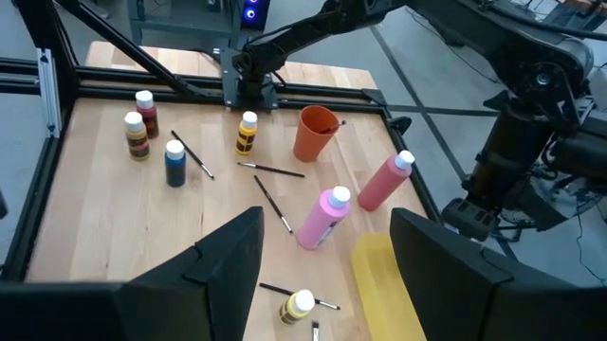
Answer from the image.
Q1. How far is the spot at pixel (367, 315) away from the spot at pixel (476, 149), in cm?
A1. about 224.7 centimetres

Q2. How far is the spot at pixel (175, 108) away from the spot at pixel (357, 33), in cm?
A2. about 264.6 centimetres

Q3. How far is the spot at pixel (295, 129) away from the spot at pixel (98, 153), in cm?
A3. about 40.3 centimetres

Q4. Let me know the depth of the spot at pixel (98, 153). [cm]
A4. about 55.8 centimetres

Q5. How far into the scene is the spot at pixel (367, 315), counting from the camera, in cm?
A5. about 52.2 centimetres

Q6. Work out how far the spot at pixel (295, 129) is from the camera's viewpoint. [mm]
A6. about 733 millimetres

